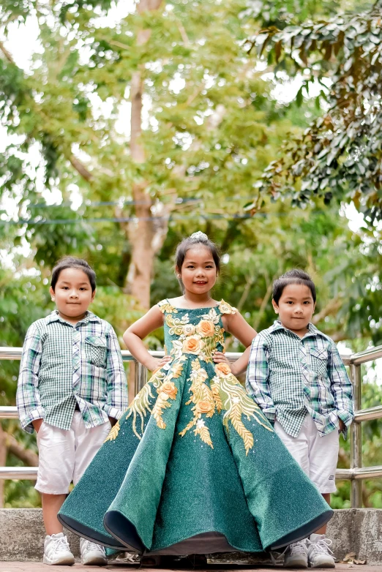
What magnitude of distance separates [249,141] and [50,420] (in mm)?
9933

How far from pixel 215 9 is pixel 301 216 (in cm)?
381

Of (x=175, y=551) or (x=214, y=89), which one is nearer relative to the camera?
(x=175, y=551)

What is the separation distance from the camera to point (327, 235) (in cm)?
1480

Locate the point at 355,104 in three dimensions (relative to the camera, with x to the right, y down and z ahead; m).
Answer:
(1.16, -1.28, 6.11)

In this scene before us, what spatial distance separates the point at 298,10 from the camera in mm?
12422

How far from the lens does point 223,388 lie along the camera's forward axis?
449 centimetres

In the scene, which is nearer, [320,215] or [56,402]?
[56,402]

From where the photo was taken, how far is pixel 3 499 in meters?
13.0

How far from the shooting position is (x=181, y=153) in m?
13.0

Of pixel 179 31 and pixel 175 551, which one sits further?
pixel 179 31

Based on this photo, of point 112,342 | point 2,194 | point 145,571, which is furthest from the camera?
point 2,194

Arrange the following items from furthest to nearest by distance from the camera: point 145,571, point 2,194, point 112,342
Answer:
point 2,194 > point 112,342 > point 145,571

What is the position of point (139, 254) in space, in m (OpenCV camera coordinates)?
(-0.87, -0.53, 14.66)

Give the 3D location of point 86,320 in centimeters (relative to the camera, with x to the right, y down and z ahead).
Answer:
(-58, 19, 485)

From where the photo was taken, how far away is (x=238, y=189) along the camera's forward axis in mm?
13633

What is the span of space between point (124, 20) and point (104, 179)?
2.70m

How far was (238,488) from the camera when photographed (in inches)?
164

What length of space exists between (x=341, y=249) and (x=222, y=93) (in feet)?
14.1

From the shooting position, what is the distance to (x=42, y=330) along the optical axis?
4754mm

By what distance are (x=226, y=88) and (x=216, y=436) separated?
388 inches

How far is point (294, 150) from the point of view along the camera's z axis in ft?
20.9

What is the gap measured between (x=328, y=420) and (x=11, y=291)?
7954mm
